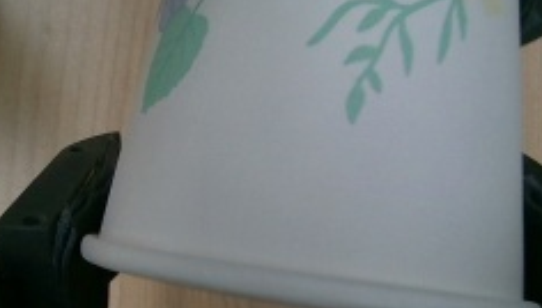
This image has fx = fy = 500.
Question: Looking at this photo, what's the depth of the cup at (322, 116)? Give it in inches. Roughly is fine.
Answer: 2

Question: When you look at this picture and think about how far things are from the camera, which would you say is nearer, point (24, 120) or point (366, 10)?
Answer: point (366, 10)

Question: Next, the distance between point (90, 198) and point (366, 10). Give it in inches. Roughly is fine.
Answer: 2

